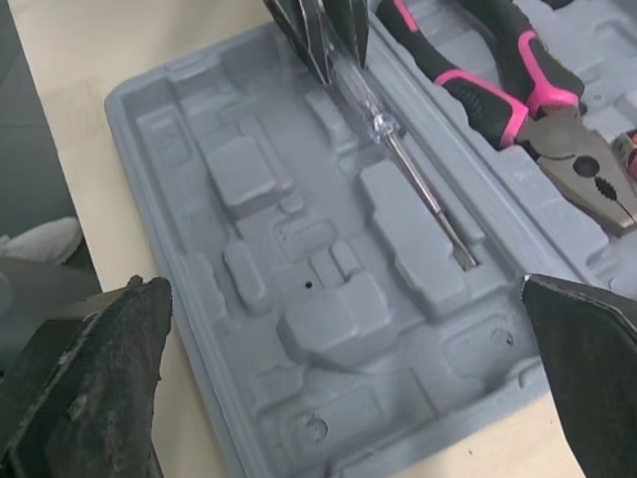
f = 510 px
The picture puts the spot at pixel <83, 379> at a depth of 0.061 m.
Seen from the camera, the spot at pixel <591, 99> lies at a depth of 0.215 m.
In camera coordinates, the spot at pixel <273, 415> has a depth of 0.165 m.
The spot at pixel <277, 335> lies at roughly 0.178 m from the camera.
